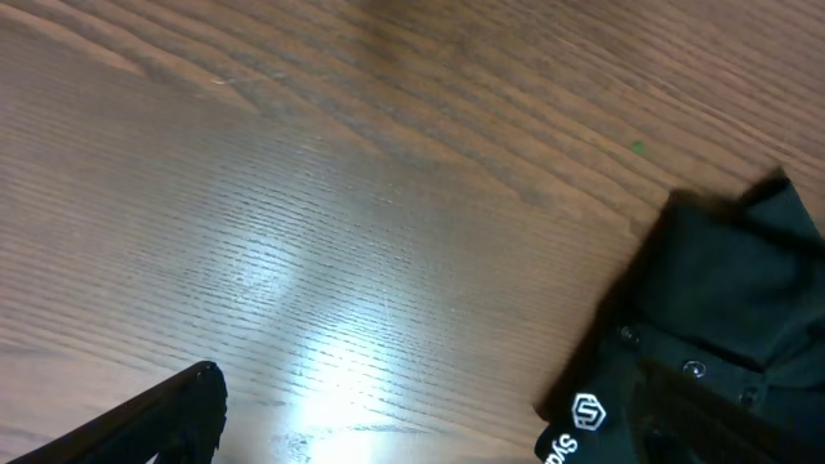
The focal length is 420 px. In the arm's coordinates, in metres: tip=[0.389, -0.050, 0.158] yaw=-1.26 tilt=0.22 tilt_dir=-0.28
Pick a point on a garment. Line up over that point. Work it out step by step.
Garment: at (712, 309)
Where the gripper would land: (379, 214)
Error right in the picture ≈ 0.204 m
Error up in the picture ≈ -0.055 m
Picture right, in the arm's axes = (cos(yaw), sin(yaw)) = (cos(-1.26), sin(-1.26)) = (0.306, -0.952)
Picture up, in the arm's axes = (-sin(yaw), cos(yaw)) = (0.952, 0.306)
Move = error right × picture right + error up × picture up = 0.204 × (0.306, -0.952) + (-0.055) × (0.952, 0.306) = (0.010, -0.211) m
Goal = tip + move = (0.389, -0.050) + (0.010, -0.211) = (0.399, -0.261) m
Distance to move = √(0.010² + (-0.211)²) = 0.211 m
Lined up before moving (within 0.02 m)? 0.211 ≥ 0.02, so no
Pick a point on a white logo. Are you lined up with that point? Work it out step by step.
White logo: at (588, 411)
Where the gripper would land: (379, 214)
Error right in the picture ≈ 0.135 m
Error up in the picture ≈ -0.127 m
Picture right, in the arm's axes = (cos(yaw), sin(yaw)) = (cos(-1.26), sin(-1.26)) = (0.306, -0.952)
Picture up, in the arm's axes = (-sin(yaw), cos(yaw)) = (0.952, 0.306)
Move = error right × picture right + error up × picture up = 0.135 × (0.306, -0.952) + (-0.127) × (0.952, 0.306) = (-0.080, -0.167) m
Goal = tip + move = (0.389, -0.050) + (-0.080, -0.167) = (0.309, -0.217) m
Distance to move = √((-0.080)² + (-0.167)²) = 0.185 m
Lined up (within 0.02 m)? 0.185 ≥ 0.02, so no
